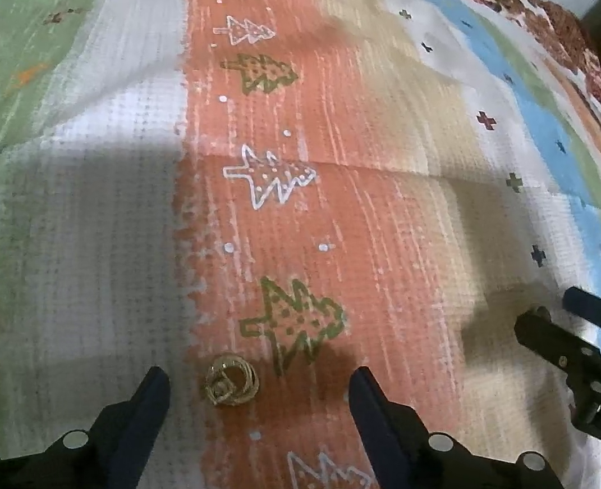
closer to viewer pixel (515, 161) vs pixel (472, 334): pixel (472, 334)
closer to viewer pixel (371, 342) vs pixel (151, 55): pixel (371, 342)
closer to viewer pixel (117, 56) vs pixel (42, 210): pixel (42, 210)
